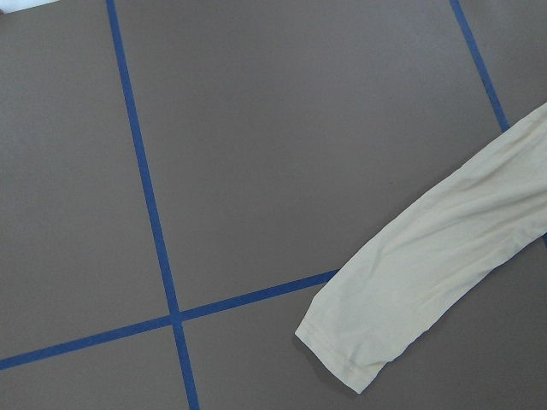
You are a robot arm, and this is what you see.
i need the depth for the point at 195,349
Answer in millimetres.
402 mm.
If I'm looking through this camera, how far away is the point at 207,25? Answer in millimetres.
470 mm.
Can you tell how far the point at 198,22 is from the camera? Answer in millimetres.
471 mm.
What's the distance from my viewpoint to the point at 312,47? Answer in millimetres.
464 mm.
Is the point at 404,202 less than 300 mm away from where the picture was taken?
No.
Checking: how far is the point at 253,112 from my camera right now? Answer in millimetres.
449 mm.
